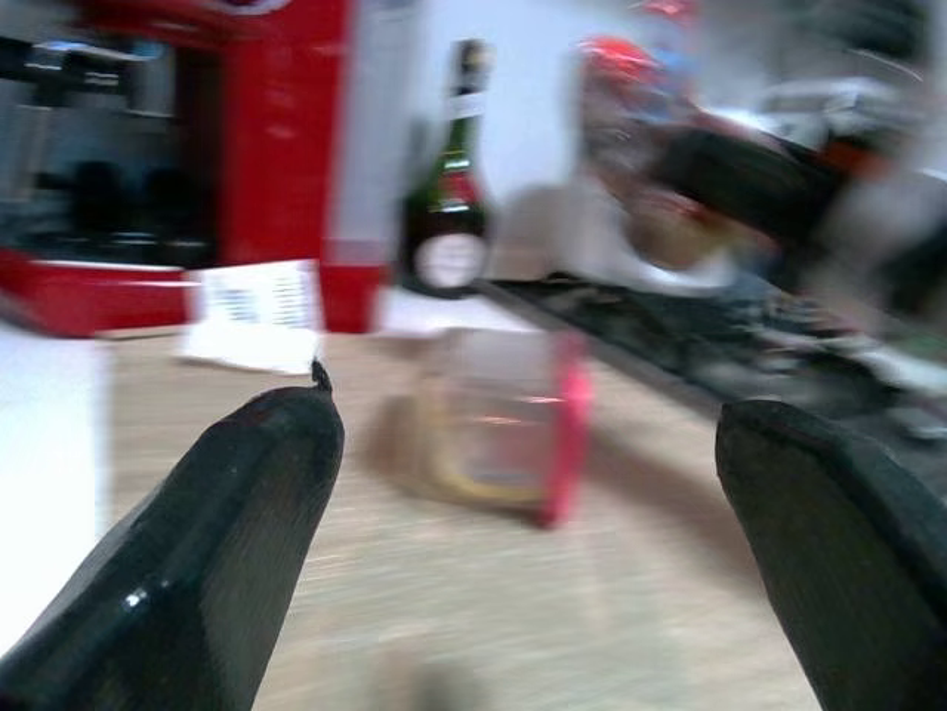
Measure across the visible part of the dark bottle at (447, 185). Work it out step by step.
Real span ≈ 23.9 cm
Endpoints: (439, 297), (459, 43)
Span in pixels = √((459 − 439)² + (297 − 43)²) = 255 px
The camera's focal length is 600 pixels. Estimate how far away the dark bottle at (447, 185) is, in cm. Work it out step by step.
Depth = focal length × real span / span in pixels = 600 × 23.9 / 255 = 56.2 cm
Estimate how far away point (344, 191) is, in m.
0.410
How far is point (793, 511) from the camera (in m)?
0.078
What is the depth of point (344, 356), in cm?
39.4
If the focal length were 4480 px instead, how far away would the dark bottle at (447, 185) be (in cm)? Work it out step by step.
Depth = focal length × real span / span in pixels = 4480 × 23.9 / 255 = 419.9 cm
